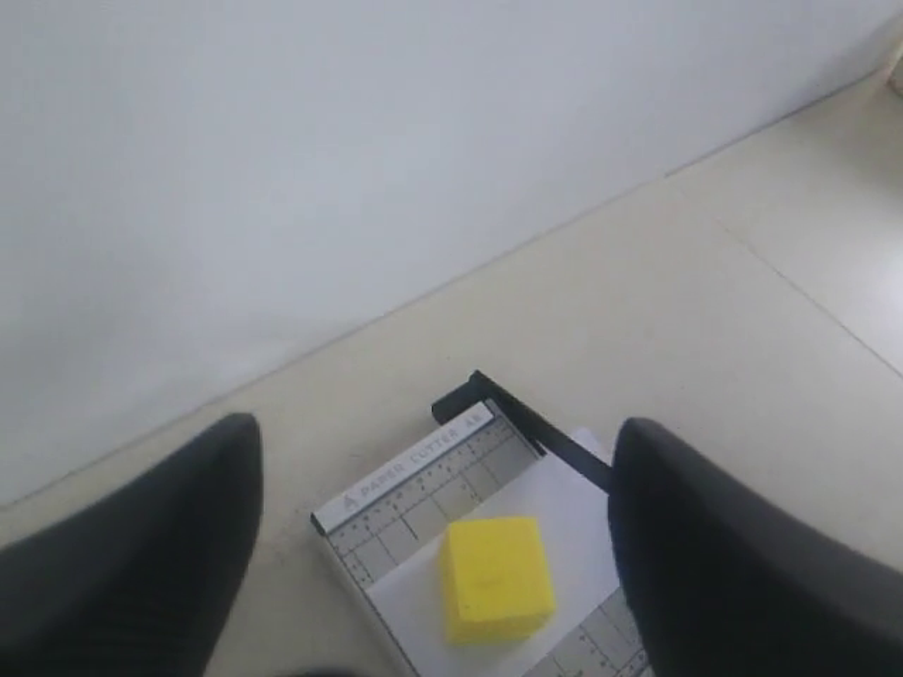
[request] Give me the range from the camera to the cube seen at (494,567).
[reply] Along the camera's viewing axis, the cube seen at (494,567) is 44.3 cm out.
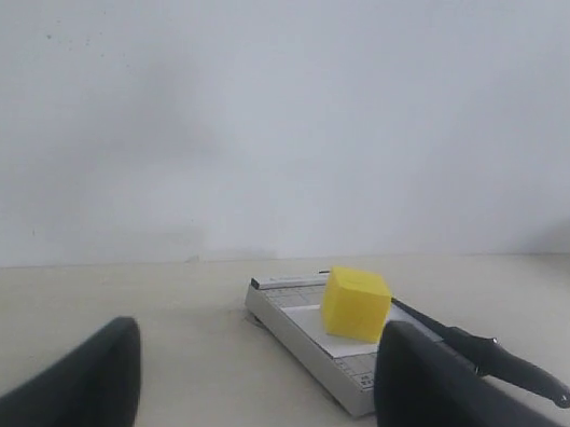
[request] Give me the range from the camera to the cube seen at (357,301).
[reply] Along the camera's viewing axis, the cube seen at (357,301) is 58.1 cm out.
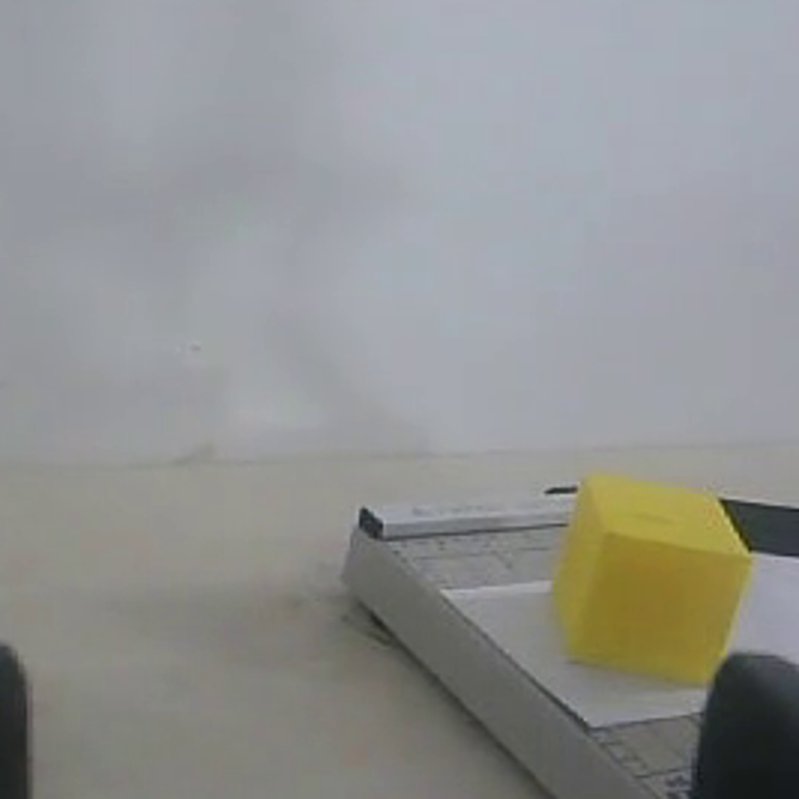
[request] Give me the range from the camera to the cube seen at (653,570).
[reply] Along the camera's viewing axis, the cube seen at (653,570) is 57.9 cm out.
